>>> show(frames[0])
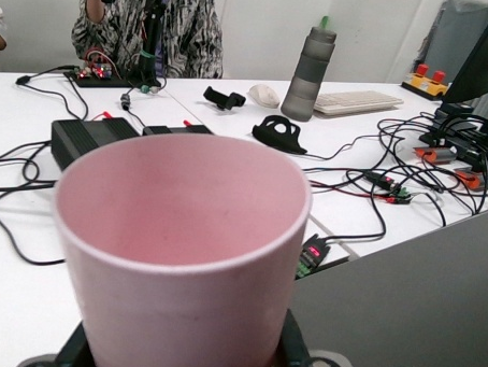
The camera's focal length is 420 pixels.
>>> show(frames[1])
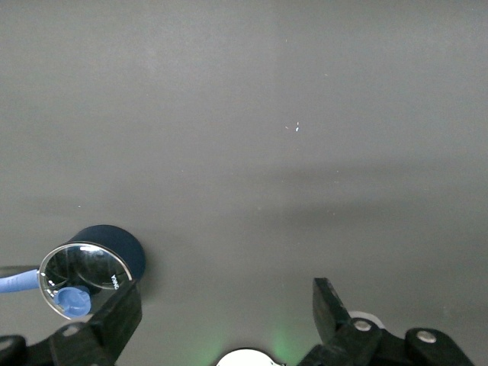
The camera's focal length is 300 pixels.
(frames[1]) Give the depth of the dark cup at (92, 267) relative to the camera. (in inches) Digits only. 21.0
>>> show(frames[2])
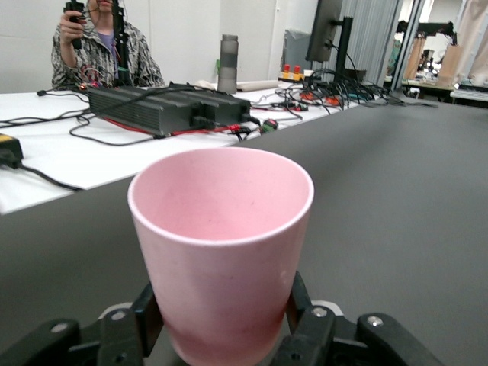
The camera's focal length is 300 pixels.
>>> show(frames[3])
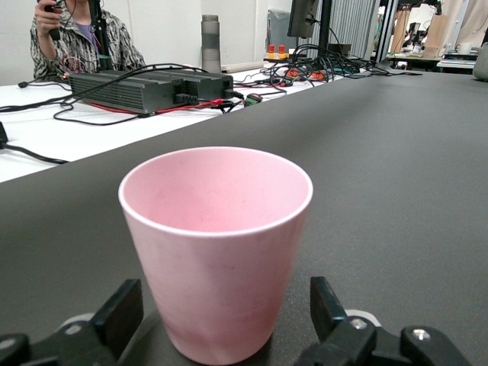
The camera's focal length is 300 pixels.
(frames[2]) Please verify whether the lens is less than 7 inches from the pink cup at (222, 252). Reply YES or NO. YES
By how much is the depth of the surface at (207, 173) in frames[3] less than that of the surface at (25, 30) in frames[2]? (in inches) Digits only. 58.1
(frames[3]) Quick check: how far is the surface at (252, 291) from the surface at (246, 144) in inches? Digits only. 12.6
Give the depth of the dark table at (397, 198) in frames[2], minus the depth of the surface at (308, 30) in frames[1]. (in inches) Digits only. -4.1
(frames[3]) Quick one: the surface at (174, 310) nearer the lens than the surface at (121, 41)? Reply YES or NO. YES
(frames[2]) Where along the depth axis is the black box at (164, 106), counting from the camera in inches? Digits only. 21.4
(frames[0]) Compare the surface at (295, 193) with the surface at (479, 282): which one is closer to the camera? surface at (295, 193)
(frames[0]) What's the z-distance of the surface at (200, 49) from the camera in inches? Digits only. 59.4
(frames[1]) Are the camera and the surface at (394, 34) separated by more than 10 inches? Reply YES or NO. YES
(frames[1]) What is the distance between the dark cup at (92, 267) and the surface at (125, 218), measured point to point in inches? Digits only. 4.2
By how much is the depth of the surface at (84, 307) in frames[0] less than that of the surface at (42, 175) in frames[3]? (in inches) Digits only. 8.4
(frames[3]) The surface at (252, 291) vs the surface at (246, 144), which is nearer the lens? surface at (252, 291)
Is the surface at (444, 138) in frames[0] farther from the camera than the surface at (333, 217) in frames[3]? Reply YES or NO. YES
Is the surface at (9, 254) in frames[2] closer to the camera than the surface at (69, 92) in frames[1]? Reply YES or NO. YES
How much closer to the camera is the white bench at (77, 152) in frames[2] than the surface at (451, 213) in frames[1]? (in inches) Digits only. 4.8
